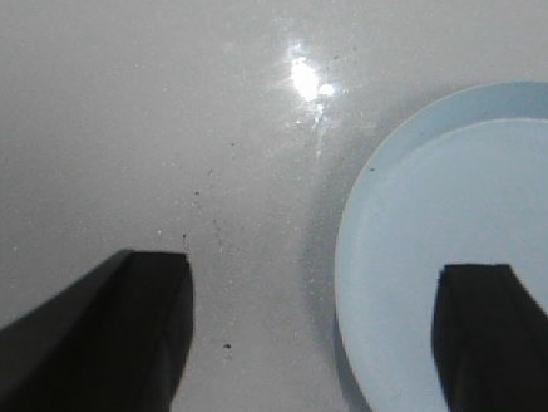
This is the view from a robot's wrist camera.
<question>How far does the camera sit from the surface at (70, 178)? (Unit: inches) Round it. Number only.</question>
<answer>12</answer>
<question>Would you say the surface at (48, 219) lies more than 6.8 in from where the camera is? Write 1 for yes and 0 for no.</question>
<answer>1</answer>
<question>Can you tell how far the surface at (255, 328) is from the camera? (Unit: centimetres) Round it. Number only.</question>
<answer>27</answer>
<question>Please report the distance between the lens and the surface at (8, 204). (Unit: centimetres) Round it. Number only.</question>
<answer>30</answer>
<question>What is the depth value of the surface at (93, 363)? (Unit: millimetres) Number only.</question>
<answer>89</answer>
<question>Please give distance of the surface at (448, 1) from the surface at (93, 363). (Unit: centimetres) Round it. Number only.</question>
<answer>29</answer>
